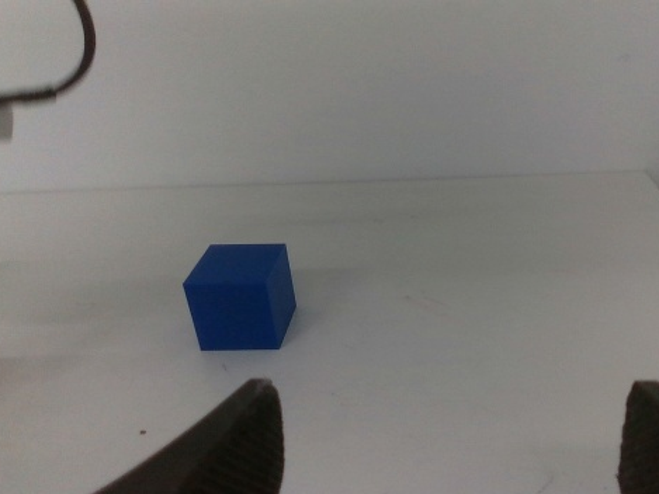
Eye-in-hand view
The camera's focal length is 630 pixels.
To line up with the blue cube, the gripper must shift left.
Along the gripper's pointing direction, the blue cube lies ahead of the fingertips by 0.26 meters.
